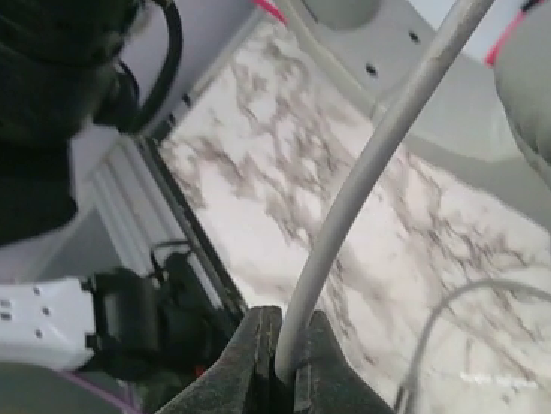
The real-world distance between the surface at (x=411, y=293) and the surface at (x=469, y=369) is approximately 7.8 cm.
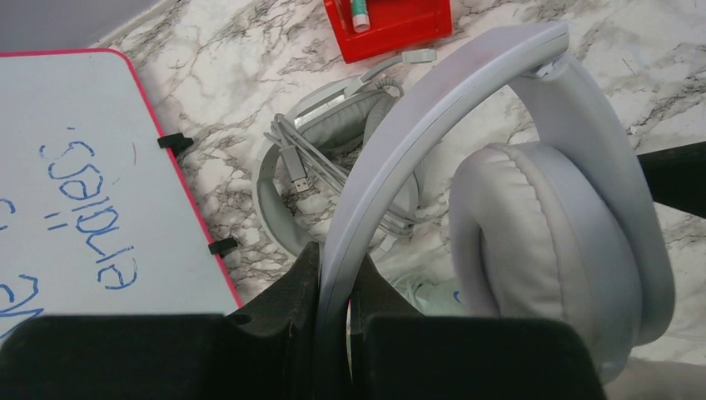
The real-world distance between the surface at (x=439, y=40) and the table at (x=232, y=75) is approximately 26.5 cm.
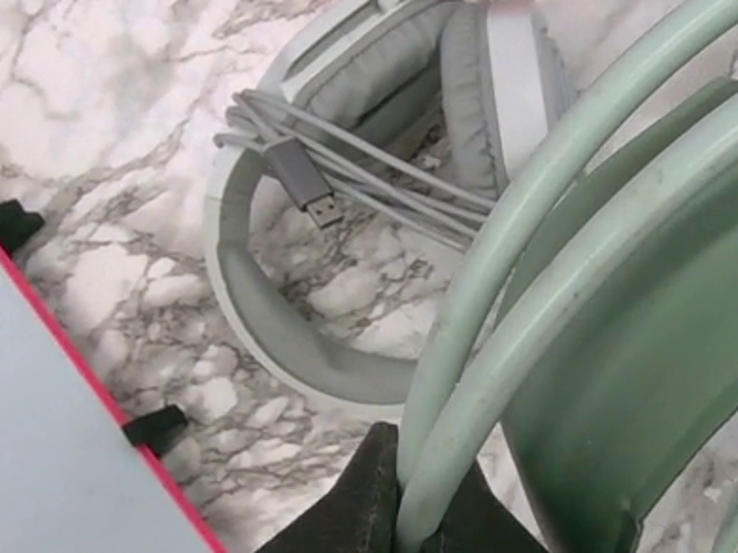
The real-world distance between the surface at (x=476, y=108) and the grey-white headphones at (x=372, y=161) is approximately 5.5 cm.
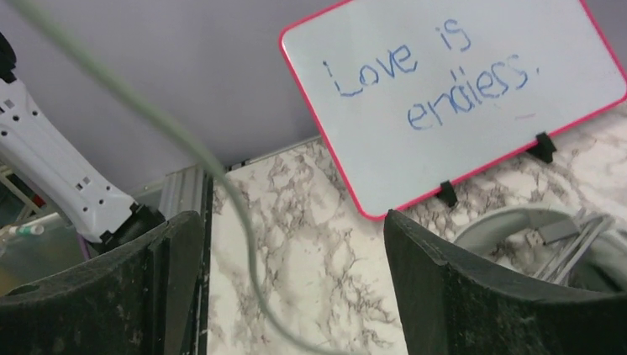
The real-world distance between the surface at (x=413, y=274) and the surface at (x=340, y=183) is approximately 49.7 cm.
